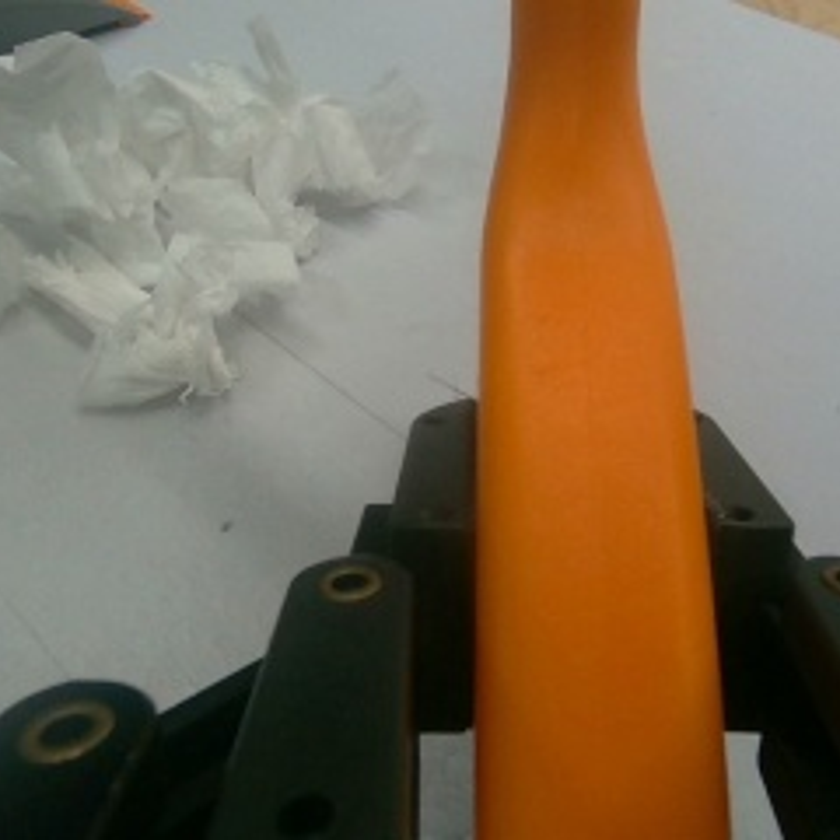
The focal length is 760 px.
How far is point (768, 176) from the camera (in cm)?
28.1
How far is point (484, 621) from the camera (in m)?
0.074
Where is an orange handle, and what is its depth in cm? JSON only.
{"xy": [596, 635], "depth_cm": 7.0}
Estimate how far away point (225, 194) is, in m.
0.235
